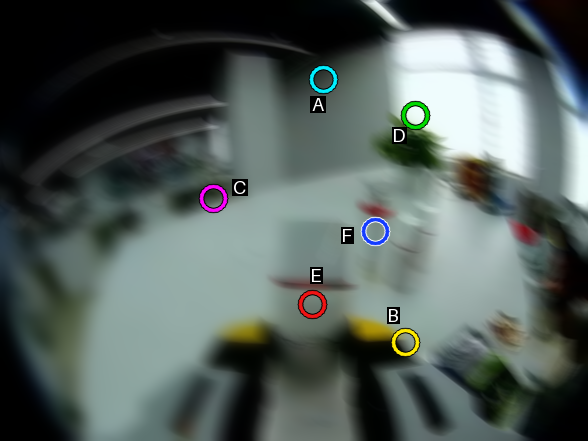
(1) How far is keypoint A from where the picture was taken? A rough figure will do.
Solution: The distance between the lens and keypoint A is 2425 millimetres.
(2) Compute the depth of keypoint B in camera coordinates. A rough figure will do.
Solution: Relative to the camera, keypoint B sits at a depth of 199 millimetres.
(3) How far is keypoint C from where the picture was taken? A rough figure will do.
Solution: The camera is separated from keypoint C by 2902 millimetres.
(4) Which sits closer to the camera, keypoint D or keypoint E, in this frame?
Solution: Of keypoint D and keypoint E, the lower depth value goes to keypoint E.
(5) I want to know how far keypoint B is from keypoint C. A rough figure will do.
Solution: Going straight from keypoint B to keypoint C covers 3215 millimetres.
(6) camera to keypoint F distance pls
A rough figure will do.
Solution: Looking through the camera, keypoint F is about 283 millimetres away.
